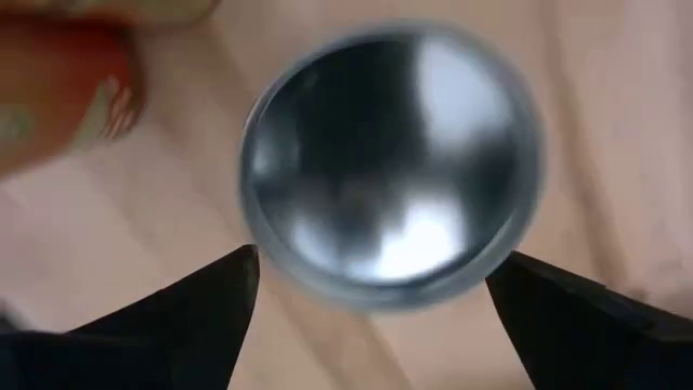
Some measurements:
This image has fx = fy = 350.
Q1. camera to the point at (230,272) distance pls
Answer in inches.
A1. 3.3 inches

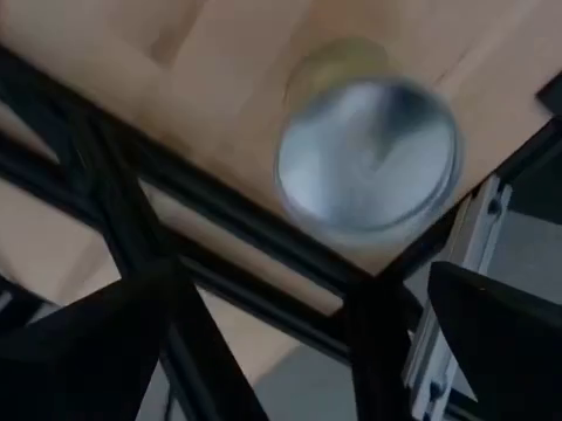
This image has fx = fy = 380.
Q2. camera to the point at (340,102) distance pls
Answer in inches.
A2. 4.9 inches

